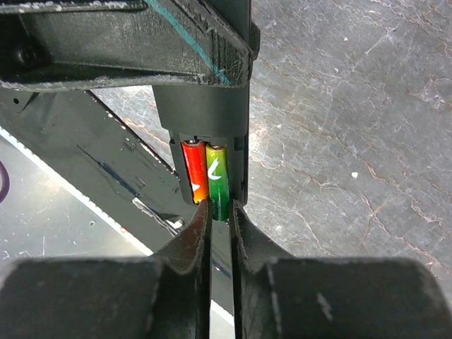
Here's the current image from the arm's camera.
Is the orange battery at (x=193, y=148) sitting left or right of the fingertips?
Left, no doubt.
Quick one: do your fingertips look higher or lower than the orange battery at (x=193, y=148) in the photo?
The fingertips are lower in the photo.
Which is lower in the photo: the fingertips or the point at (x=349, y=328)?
The point at (x=349, y=328) is lower in the photo.
